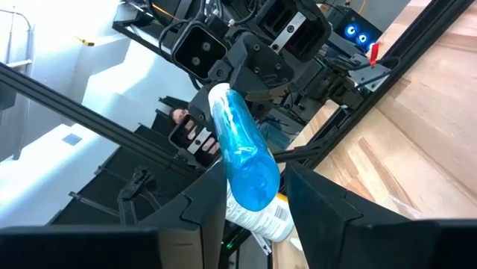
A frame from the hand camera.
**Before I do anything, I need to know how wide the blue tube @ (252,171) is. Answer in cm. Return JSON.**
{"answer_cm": 2.1}

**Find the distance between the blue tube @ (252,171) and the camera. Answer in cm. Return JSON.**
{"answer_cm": 10.3}

